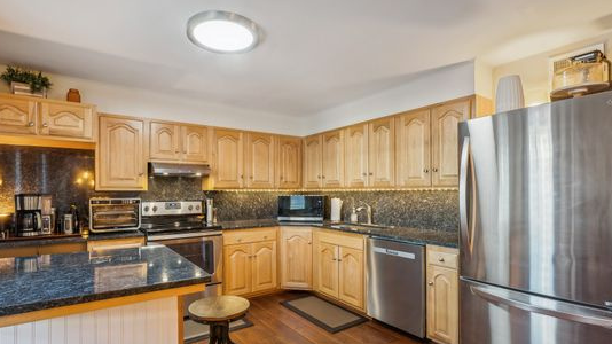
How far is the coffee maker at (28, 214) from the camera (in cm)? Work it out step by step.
Endpoints: (27, 193), (28, 235)
Real span ≈ 38.9 cm
Apparent span = sqrt((28 - 27)^2 + (235 - 193)^2) = 42 px
Focal length ≈ 310 px
Distance from the camera = focal length * real span / apparent span = 310 * 38.9 / 42 = 287.1 cm
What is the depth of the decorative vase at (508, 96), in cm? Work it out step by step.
Endpoints: (509, 75), (509, 110)
Real span ≈ 25.1 cm
Apparent span = 110 - 75 = 35 px
Distance from the camera = focal length * real span / apparent span = 310 * 25.1 / 35 = 222.3 cm
